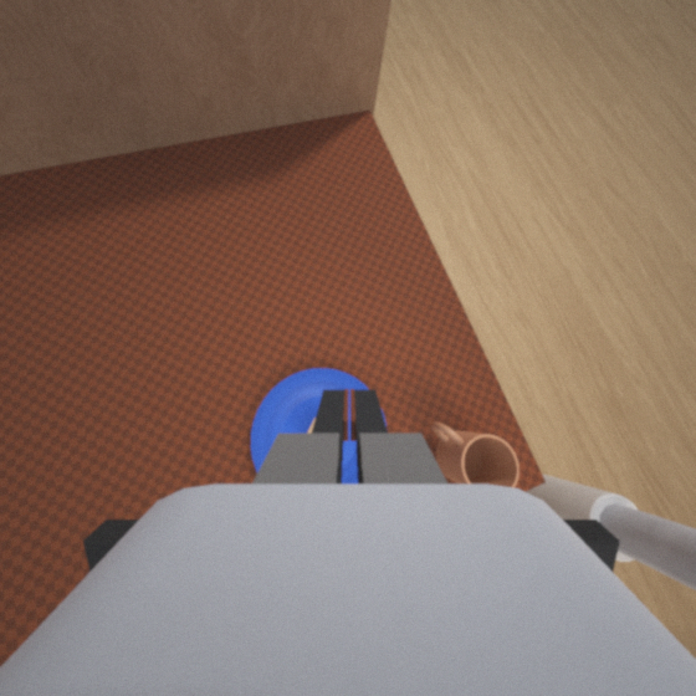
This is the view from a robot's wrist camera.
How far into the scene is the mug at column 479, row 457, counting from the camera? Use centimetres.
41.7 centimeters

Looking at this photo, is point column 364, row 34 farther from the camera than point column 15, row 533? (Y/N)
Y

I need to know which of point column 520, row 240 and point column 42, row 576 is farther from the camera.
point column 520, row 240

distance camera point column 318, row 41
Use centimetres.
45.3 centimeters

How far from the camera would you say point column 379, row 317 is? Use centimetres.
46.7 centimeters

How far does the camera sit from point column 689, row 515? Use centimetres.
112.7 centimeters

